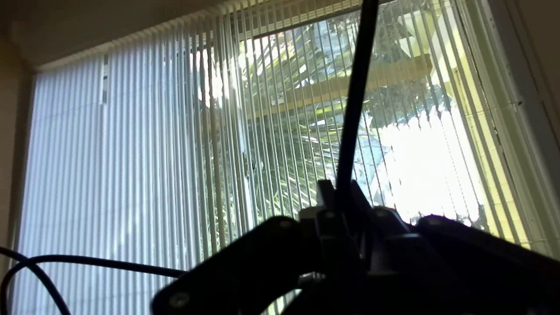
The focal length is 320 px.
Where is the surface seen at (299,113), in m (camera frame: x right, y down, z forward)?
(0.043, -0.115, 0.794)

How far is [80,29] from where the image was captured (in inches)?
40.91

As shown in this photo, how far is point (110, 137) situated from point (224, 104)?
0.35 meters

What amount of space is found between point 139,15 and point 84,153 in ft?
1.48

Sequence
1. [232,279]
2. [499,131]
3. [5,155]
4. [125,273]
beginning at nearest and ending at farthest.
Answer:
[232,279]
[499,131]
[125,273]
[5,155]

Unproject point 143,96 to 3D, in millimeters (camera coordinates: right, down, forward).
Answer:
(-404, -184, 933)

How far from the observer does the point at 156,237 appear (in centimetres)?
79.6

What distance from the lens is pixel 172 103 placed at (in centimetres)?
90.2

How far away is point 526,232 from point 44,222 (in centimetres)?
114.7

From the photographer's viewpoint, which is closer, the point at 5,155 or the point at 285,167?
the point at 285,167

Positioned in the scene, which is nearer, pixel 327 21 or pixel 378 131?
pixel 378 131

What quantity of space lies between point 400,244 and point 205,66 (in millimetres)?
897

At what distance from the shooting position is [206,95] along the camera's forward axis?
879mm

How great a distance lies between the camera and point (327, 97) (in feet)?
2.59

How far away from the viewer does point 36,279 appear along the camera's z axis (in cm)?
86.1

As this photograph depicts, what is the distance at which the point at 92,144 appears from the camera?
0.93 m

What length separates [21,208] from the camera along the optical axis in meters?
0.92

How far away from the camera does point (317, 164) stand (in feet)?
2.44

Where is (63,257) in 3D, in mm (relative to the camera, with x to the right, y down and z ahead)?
(-568, 253, 836)

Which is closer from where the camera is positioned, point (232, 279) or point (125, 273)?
point (232, 279)

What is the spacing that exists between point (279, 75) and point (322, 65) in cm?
11.3

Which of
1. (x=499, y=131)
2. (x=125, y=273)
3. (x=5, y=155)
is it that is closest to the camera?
(x=499, y=131)

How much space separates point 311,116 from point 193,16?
496mm
